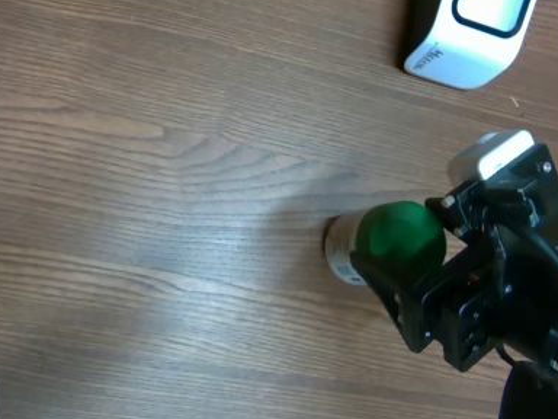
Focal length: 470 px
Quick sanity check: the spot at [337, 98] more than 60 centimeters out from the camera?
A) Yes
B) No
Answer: B
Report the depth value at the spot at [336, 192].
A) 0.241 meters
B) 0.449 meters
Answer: B
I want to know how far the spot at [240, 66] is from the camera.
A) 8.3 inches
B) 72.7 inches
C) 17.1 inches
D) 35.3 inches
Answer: C
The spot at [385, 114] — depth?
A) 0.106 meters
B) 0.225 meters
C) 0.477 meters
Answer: C
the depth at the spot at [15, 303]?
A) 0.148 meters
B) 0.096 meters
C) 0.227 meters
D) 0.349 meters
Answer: D
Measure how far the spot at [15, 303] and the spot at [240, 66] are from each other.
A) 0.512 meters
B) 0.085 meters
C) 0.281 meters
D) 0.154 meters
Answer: C
